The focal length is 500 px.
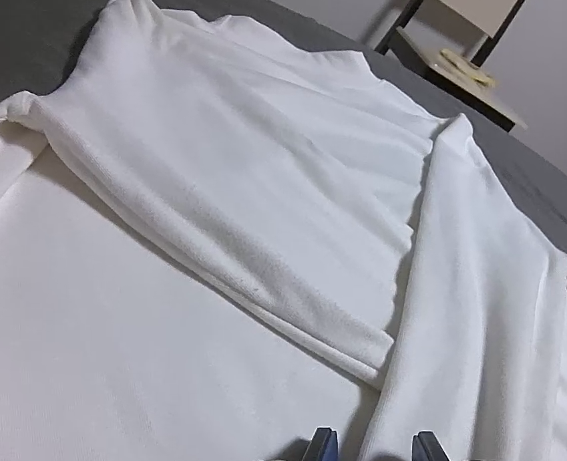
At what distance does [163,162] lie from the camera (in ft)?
0.68

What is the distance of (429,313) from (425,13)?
1699 millimetres

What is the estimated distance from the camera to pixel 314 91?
1.193 ft

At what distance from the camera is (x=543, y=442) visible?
6.95 inches

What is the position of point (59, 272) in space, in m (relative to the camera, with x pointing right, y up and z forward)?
(-0.074, -0.011, 0.156)

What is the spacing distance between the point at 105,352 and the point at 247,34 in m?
0.32

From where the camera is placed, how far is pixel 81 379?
0.13 metres

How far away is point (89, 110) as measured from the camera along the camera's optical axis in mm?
210

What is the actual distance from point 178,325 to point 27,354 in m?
0.05

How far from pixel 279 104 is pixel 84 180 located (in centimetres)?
16.5

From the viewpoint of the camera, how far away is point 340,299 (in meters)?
0.21

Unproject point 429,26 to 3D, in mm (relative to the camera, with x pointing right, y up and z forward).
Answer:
(488, 759, 1680)

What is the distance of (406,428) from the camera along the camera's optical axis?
0.17m

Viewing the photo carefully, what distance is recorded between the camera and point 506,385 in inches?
7.71

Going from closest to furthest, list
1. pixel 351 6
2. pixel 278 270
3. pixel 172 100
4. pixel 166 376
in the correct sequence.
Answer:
1. pixel 166 376
2. pixel 278 270
3. pixel 172 100
4. pixel 351 6

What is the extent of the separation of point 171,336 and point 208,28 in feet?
0.92

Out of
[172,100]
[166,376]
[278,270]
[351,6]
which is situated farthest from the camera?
[351,6]

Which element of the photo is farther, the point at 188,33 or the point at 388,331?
the point at 188,33

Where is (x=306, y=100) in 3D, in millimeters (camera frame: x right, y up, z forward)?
(13, 90, 344)

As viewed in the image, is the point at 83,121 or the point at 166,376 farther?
the point at 83,121

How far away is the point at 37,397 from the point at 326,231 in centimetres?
15.8

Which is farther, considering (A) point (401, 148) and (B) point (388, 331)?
(A) point (401, 148)

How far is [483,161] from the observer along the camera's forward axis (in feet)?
1.49
